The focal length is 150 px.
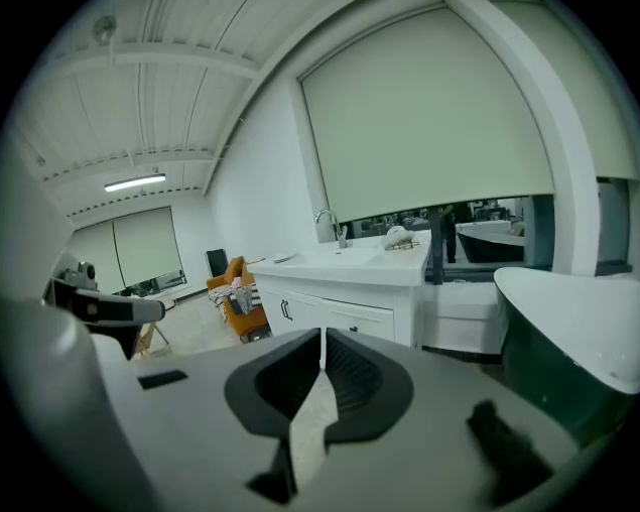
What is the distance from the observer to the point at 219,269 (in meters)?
3.30

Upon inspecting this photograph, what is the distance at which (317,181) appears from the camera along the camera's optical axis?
1222mm

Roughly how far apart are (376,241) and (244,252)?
87.56 inches

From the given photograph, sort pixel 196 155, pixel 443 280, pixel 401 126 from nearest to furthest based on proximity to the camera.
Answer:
pixel 401 126
pixel 443 280
pixel 196 155

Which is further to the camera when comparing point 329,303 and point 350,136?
point 350,136

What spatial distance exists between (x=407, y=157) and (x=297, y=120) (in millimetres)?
994

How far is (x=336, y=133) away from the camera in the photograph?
1.03m

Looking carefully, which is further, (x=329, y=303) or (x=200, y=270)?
(x=200, y=270)

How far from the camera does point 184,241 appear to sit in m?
3.39

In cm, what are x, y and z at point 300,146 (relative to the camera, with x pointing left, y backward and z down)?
(16.2, -110.1, -90.9)

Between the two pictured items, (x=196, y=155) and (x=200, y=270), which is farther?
(x=200, y=270)

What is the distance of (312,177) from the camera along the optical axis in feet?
3.88

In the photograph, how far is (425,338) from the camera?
0.79m

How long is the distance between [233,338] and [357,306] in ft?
5.55

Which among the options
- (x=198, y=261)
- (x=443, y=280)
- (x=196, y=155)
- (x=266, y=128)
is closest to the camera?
(x=443, y=280)

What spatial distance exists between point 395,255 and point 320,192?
2.996 feet

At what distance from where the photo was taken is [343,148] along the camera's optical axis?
1037mm

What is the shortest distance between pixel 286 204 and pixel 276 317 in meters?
0.98

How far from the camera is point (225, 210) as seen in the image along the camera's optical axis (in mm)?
2709

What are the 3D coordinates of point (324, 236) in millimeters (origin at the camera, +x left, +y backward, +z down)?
(-34, -1258, -164)

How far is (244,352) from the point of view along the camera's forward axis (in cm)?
6.3

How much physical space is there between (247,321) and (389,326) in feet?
4.20

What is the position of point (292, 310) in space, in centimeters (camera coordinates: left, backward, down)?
(15.0, -80.2, 30.2)
